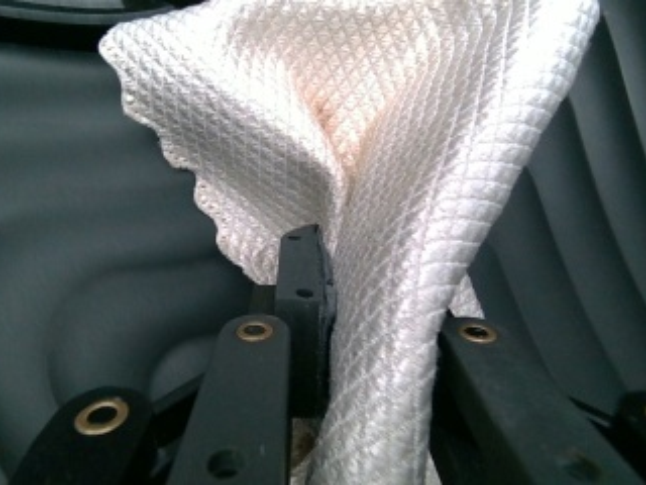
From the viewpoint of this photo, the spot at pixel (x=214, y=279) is 0.144 m away.
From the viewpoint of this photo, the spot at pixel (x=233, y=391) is 0.061 m away.
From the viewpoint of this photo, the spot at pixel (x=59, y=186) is 0.138 m away.
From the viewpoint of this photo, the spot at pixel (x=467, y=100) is 0.093 m away.
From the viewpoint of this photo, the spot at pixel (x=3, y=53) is 0.138 m away.
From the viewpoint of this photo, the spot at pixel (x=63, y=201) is 0.140 m away.
